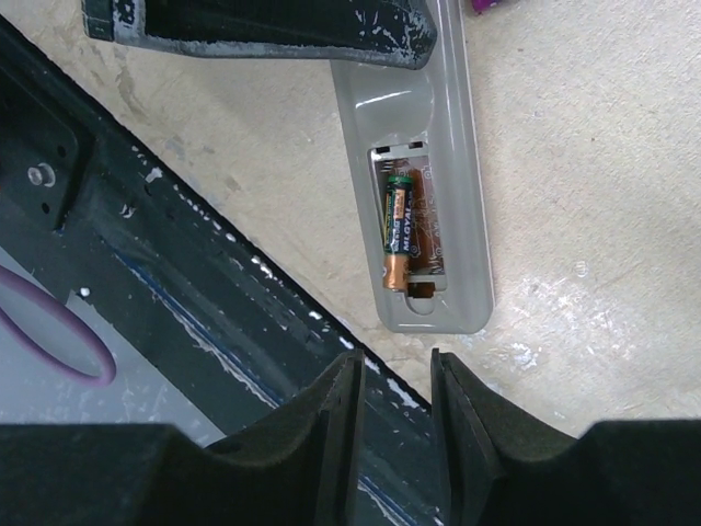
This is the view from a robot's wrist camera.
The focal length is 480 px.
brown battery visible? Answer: Yes.
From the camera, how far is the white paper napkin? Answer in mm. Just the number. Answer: No white paper napkin in this image.
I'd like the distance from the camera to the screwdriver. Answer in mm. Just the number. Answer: Not found.
